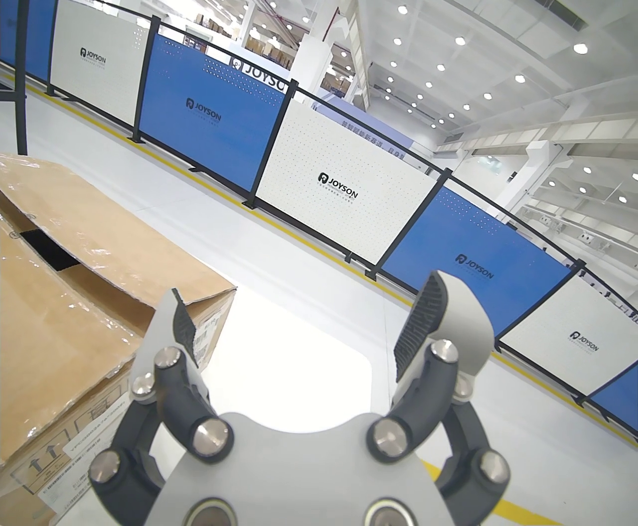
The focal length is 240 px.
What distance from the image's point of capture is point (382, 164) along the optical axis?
2033mm

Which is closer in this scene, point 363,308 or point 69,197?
point 69,197

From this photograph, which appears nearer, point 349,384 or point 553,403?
point 349,384

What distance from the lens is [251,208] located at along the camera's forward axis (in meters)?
2.40

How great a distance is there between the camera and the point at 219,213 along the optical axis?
2.06 metres

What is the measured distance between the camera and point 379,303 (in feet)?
6.82

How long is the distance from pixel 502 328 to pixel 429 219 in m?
1.27

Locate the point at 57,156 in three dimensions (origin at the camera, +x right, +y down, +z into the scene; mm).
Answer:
(-1808, -805, 1680)

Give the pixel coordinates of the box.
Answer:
[74, 258]

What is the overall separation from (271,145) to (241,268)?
1.26 metres

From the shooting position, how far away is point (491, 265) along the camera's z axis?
6.780ft

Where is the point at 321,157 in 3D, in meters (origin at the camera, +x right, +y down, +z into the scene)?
(0.132, -0.955, 2.138)

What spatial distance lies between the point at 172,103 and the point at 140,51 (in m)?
0.55

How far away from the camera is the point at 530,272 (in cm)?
198.6

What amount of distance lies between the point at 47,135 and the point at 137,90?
923mm

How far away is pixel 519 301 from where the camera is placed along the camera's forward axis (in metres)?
2.10

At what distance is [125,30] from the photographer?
208.5 cm

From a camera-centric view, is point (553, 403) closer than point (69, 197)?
No
